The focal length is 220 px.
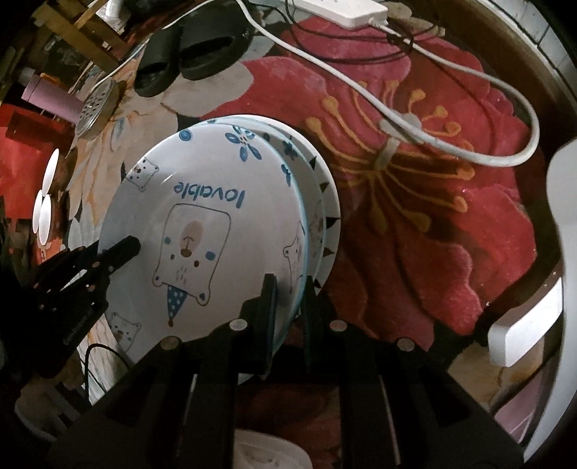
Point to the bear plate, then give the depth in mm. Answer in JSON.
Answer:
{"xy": [202, 231], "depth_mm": 157}

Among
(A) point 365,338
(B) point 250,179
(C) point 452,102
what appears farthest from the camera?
(C) point 452,102

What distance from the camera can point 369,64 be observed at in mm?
192

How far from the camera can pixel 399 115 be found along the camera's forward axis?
7.12 inches

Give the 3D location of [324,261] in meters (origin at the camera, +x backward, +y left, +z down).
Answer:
(-0.147, -0.026, 0.021)

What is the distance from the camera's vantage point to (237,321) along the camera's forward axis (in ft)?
0.26

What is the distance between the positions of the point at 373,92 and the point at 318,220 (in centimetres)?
16.5

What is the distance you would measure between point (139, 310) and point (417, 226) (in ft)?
0.81

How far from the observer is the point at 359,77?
0.634 feet

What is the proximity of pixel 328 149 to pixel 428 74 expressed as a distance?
0.18 metres

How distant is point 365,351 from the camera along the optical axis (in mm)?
62

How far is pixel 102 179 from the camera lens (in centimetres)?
26.5

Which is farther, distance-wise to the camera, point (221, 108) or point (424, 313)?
point (221, 108)

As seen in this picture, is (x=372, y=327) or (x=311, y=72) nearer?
(x=372, y=327)

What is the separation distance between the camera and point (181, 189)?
0.17 m

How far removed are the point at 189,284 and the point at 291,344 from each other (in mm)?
102

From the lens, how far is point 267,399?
17.4 cm

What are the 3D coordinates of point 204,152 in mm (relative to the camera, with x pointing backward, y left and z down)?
(-157, 62, -60)
